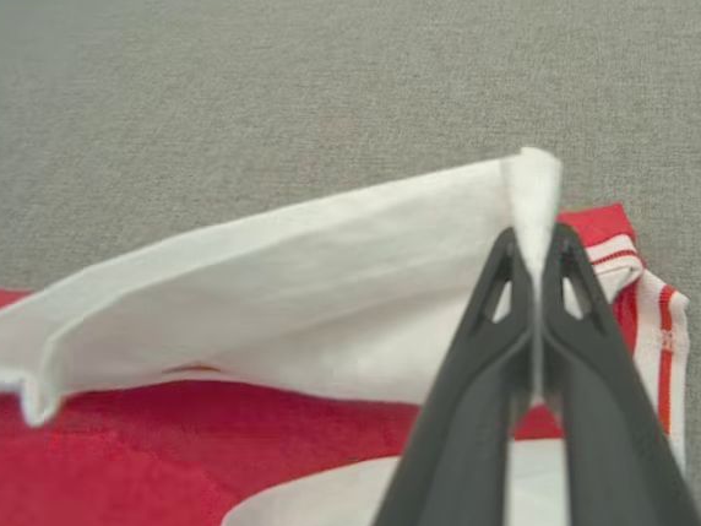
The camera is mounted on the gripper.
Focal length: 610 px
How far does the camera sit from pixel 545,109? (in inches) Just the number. 9.1
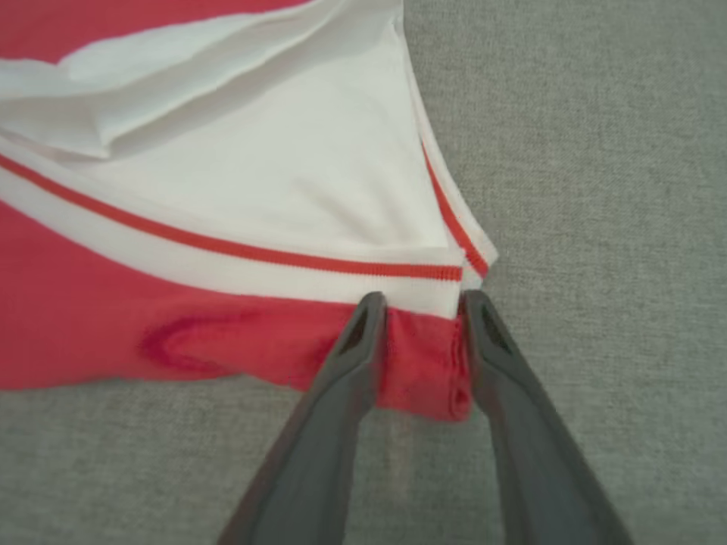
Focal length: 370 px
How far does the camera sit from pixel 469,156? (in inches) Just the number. 4.8
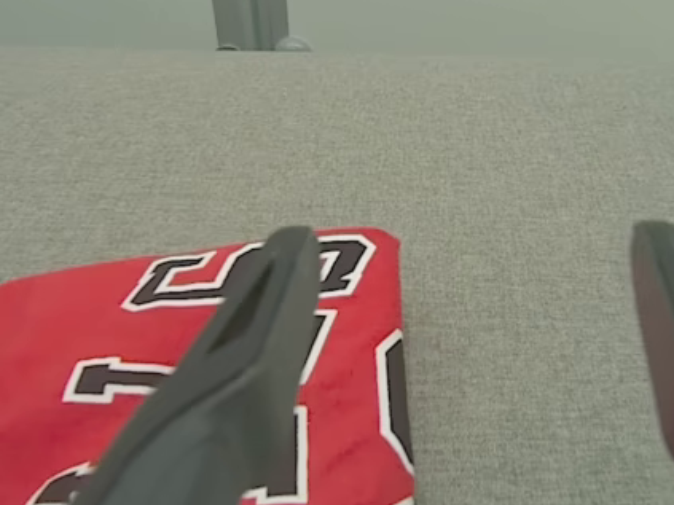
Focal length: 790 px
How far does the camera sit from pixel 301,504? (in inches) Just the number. 7.5
